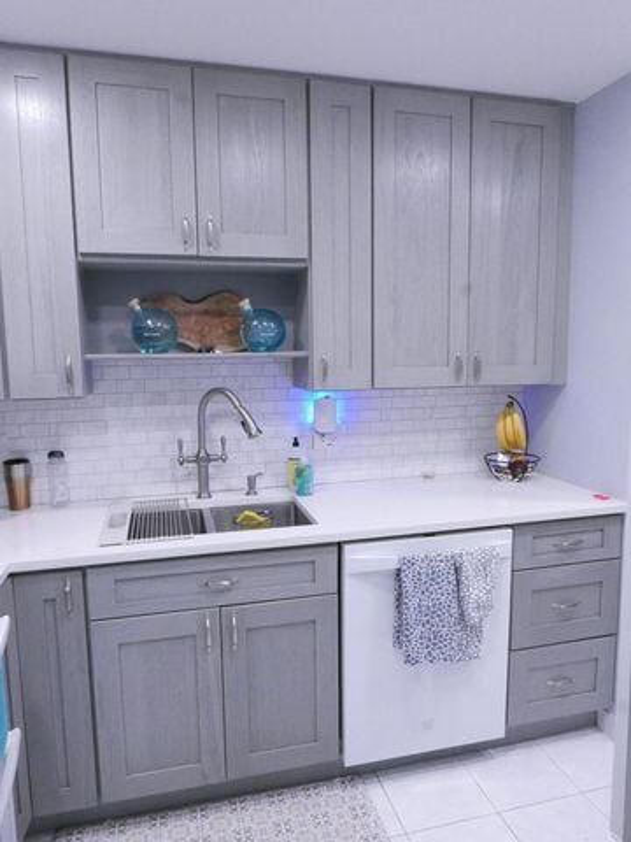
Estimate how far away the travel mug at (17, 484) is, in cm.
213.3
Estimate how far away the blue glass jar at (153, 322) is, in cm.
212.3
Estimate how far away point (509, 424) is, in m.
2.596
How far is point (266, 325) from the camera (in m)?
2.225
